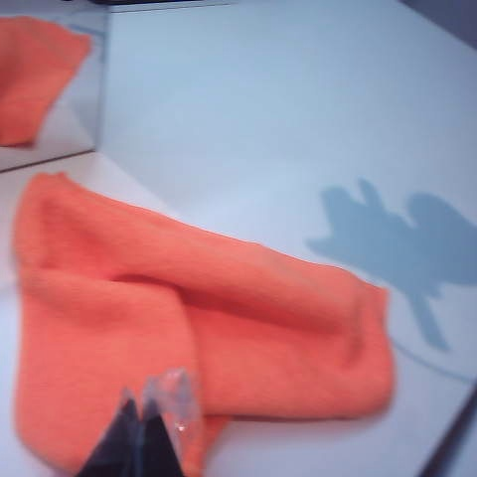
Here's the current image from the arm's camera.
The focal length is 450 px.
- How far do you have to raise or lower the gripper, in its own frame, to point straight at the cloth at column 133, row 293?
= down 86 mm
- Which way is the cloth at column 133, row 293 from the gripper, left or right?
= left
